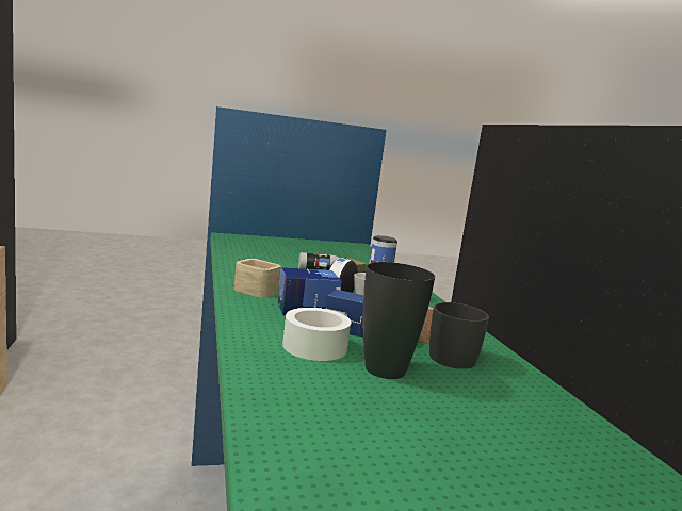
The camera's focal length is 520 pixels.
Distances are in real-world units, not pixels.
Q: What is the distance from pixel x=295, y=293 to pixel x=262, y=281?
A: about 11 cm
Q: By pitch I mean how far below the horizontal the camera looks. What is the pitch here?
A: about 12°
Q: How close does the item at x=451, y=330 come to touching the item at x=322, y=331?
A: about 13 cm
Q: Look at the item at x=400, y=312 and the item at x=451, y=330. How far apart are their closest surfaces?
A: about 5 cm
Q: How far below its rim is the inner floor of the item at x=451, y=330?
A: about 8 cm
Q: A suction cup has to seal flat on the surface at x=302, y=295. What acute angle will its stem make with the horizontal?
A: about 0°
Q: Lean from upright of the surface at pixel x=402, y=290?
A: about 2°
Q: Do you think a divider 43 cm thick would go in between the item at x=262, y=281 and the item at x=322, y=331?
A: no
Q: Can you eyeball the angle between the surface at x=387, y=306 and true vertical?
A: about 4°
